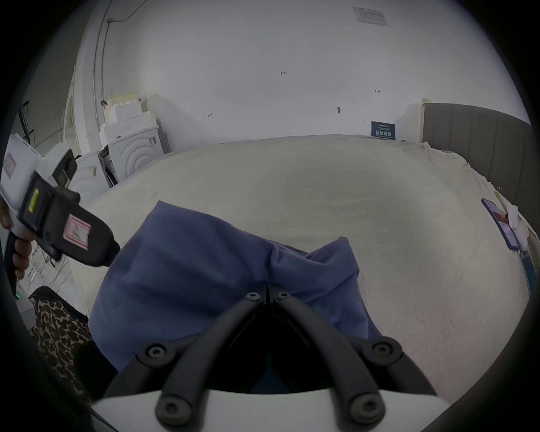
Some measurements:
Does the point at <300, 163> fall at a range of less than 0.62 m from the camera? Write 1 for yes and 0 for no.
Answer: 1
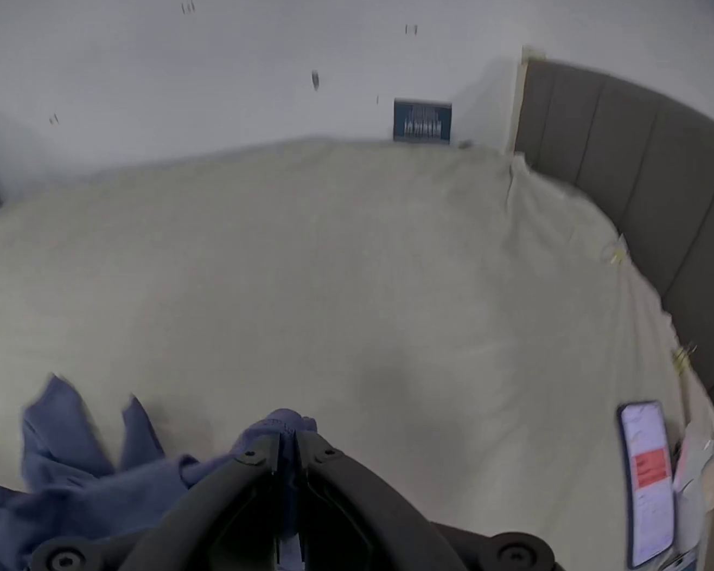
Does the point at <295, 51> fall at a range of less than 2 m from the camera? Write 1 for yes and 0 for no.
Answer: 1
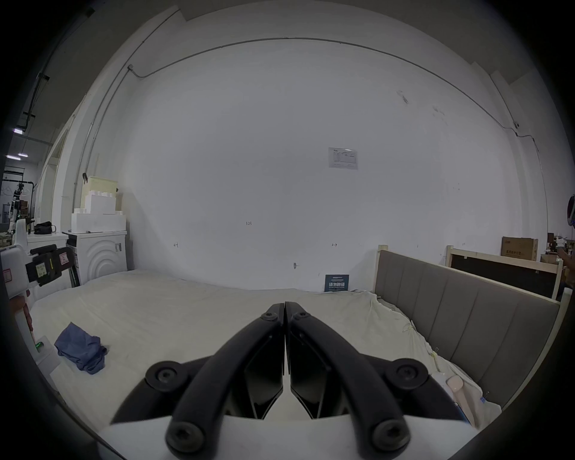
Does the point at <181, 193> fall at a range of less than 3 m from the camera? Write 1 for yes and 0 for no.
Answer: 1
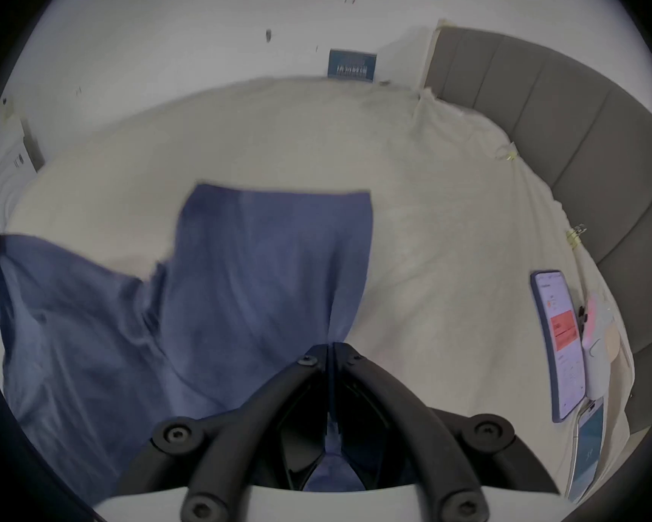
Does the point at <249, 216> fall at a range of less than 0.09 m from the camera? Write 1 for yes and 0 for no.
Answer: 0
